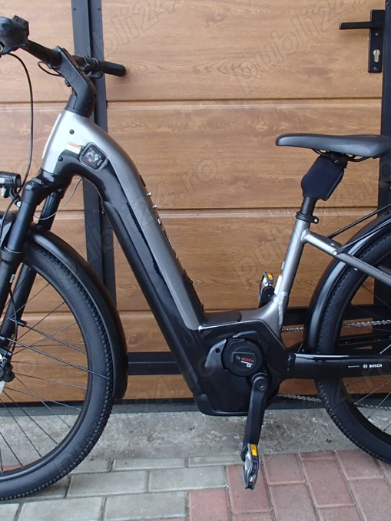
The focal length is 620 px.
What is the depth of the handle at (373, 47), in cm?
168.9
